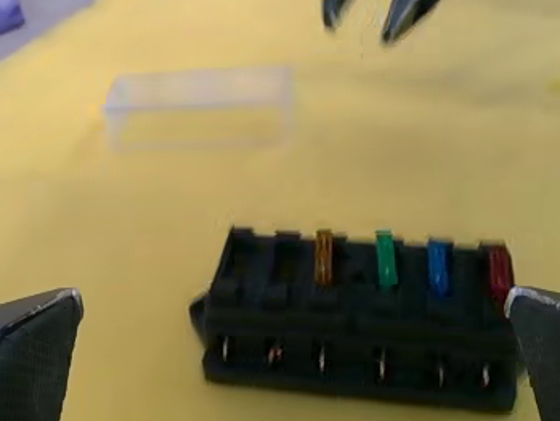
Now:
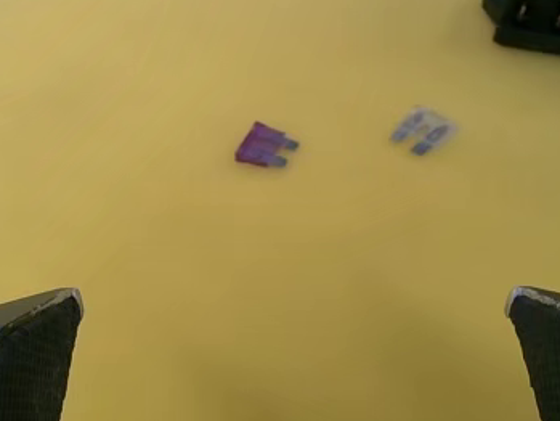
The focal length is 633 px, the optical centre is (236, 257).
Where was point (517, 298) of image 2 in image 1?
on the gripper
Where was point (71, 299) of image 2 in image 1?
on the gripper
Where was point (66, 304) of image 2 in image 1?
on the gripper
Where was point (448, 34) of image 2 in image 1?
[153, 368]
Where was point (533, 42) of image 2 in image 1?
[248, 380]
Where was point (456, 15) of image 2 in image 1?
[164, 333]
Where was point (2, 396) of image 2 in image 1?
on the gripper
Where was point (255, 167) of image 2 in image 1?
out of view
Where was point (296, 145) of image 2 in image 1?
out of view
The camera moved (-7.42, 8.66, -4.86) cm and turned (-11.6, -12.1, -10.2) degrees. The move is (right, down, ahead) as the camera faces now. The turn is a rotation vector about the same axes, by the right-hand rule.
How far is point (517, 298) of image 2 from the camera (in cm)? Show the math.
In image 1: it moves with the camera, so can't triangulate
Depth ~ 10.0 cm
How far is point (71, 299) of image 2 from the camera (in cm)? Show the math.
In image 1: it moves with the camera, so can't triangulate
Depth ~ 9.8 cm
